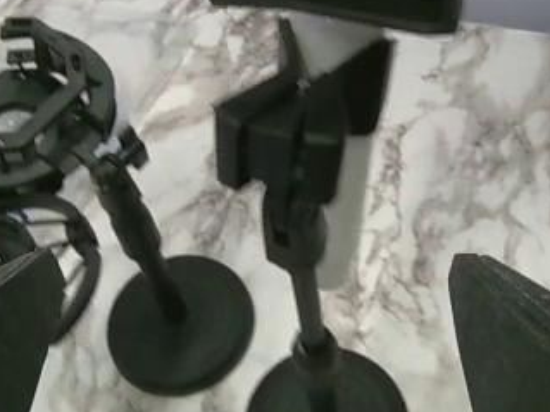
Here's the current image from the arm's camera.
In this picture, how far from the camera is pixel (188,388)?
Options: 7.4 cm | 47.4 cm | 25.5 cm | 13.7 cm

47.4 cm

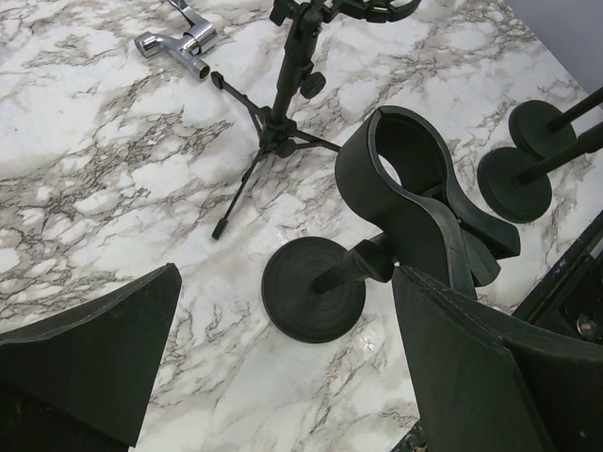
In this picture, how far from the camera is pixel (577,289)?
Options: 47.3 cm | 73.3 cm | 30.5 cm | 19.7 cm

47.3 cm

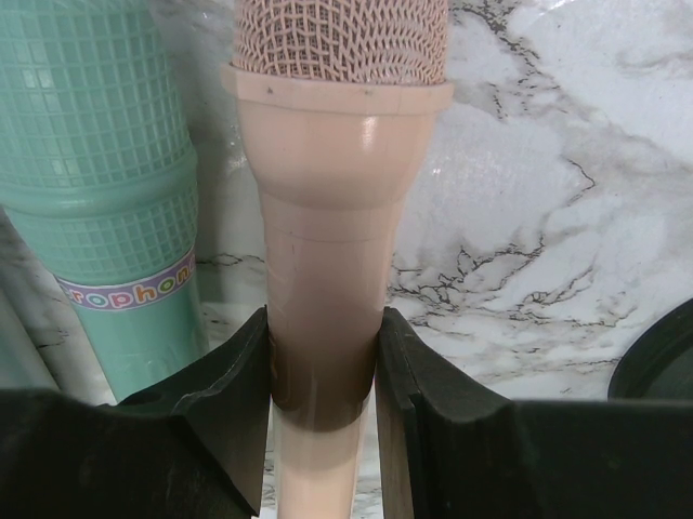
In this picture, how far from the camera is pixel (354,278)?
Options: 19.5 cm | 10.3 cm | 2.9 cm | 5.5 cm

10.3 cm

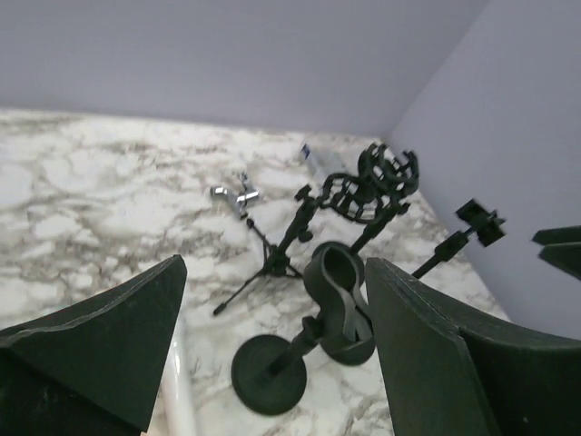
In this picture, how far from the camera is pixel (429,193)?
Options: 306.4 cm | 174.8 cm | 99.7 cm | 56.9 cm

99.7 cm

